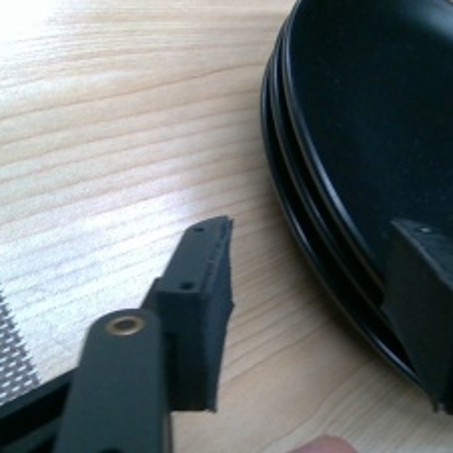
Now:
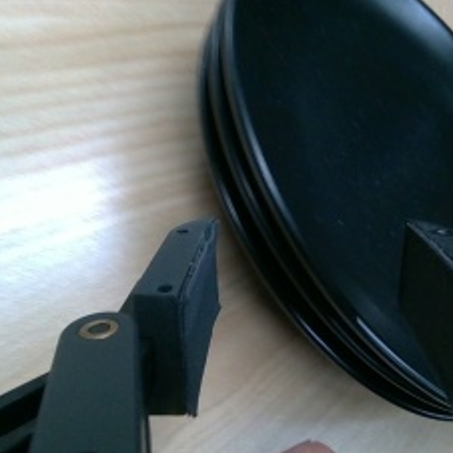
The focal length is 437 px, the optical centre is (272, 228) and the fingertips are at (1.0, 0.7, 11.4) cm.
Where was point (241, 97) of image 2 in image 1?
[303, 121]
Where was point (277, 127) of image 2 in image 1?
[340, 153]
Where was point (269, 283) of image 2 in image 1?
[341, 304]
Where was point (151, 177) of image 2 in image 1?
[220, 209]
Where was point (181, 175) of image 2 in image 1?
[249, 205]
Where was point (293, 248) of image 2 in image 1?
[364, 265]
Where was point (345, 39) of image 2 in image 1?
[400, 63]
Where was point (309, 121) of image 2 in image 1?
[371, 145]
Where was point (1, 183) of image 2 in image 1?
[83, 222]
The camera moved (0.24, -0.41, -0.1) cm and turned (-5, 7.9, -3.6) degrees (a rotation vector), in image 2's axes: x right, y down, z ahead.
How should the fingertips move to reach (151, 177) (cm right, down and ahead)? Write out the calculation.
Same point in image 1: (220, 209)
Lens distortion: small
With the camera's turn undone = (220, 209) rotated by (5, -7.9, 3.6) degrees = (159, 164)
Shift in y = 164 - 177 = -13 px
Pixels from centre = 164 - 228 = -64 px
Depth = (focal length * move down - pixels from centre * move ahead) / shift = (437 * (-0.41) - (-64) * (-0.1)) / (-13) = (-179.17 - 6.4) / (-13) = -185.57 / (-13) = 14.3 cm
Right of the camera = (x - centre x) * depth / focal length = (151 - 272) * 14.3 / 437 = -4.0 cm
Down from the camera = (y - centre y) * depth / focal length = (177 - 228) * 14.3 / 437 = -1.7 cm
Offset = (right, down, depth) - fingertips = (-4.0, -1.7, 14.3) - (1.0, 0.7, 11.4) = (-5.0, -2.4, 2.9) cm
Is that point where the fingertips would close? no
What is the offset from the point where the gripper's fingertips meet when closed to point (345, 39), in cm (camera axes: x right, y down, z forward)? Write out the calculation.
Same point in image 1: (400, 63)
Lens distortion: small
With the camera's turn undone = (400, 63) rotated by (5, -7.9, 3.6) degrees = (351, 31)
Shift in y = 31 - 39 = -8 px, too small to triangulate
Depth ~ 21.2 cm
Right of the camera = (x - centre x) * depth / focal length = (345 - 272) * 21.2 / 437 = 3.5 cm
Down from the camera = (y - centre y) * depth / focal length = (39 - 228) * 21.2 / 437 = -9.2 cm
Offset = (right, down, depth) - fingertips = (3.5, -9.2, 21.2) - (1.0, 0.7, 11.4) = (2.5, -9.9, 9.8) cm
Is that point where the fingertips would close? no
